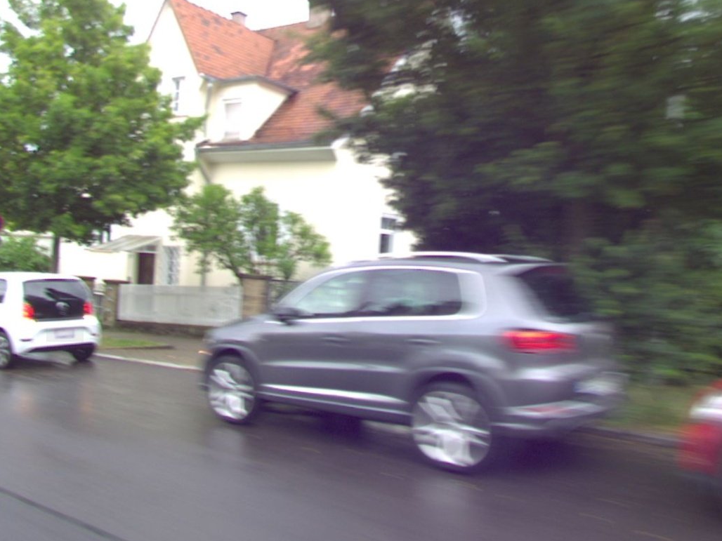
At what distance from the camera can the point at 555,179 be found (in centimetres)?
724

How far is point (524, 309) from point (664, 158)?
2.79 m

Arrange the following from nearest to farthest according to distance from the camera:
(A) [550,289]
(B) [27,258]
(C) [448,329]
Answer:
(A) [550,289]
(C) [448,329]
(B) [27,258]

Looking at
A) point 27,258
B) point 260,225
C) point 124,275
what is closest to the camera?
point 260,225

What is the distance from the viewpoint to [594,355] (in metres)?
5.21

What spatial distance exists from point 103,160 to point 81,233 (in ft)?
5.01

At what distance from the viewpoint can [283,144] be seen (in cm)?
1925

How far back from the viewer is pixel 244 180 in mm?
20693

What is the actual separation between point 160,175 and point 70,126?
2363mm

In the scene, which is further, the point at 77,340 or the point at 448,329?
the point at 77,340

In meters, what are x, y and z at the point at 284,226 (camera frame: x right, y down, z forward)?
(-2.17, -1.20, 19.69)

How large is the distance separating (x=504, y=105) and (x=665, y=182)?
6.02ft

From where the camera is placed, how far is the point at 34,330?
35.7 ft

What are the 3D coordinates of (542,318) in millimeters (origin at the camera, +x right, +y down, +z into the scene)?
(1298, 331, 5013)

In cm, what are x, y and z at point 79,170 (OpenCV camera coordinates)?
(-559, -194, 1386)

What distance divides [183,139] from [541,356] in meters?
13.0

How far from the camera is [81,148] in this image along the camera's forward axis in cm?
1411

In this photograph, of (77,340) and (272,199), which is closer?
(77,340)

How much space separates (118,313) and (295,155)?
6.77 metres

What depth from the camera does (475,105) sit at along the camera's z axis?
829cm

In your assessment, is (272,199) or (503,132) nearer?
(503,132)

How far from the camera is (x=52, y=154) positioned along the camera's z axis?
49.8 feet

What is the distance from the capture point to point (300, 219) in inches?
698
